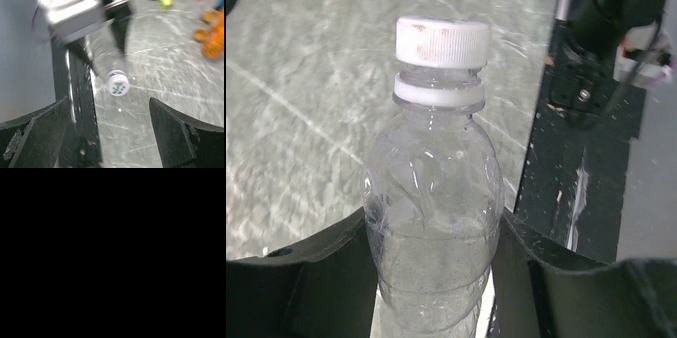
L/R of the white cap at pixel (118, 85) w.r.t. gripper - Right
